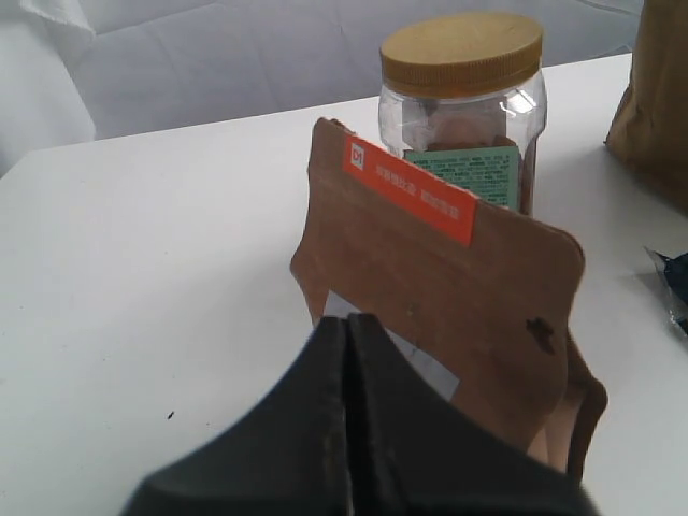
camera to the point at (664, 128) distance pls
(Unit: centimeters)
Approximately 37.2 centimetres.
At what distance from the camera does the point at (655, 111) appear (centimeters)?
Approximately 37.5 centimetres.
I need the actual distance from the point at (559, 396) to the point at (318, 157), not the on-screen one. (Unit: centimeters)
Approximately 12.3 centimetres.
